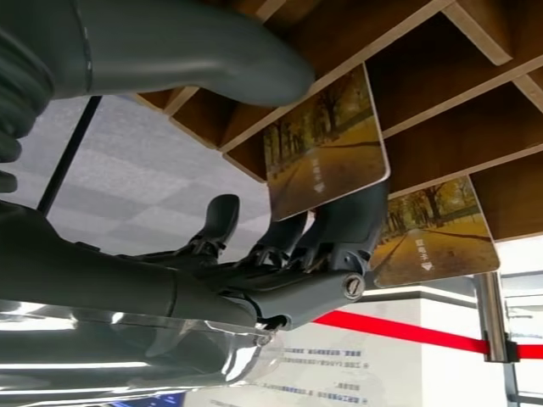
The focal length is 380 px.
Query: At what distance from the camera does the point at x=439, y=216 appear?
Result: 16.6 cm
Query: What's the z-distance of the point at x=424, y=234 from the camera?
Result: 17.1 cm
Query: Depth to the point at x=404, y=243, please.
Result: 17.7 cm
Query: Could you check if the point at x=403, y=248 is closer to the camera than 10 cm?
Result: No
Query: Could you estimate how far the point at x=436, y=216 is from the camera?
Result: 16.6 cm
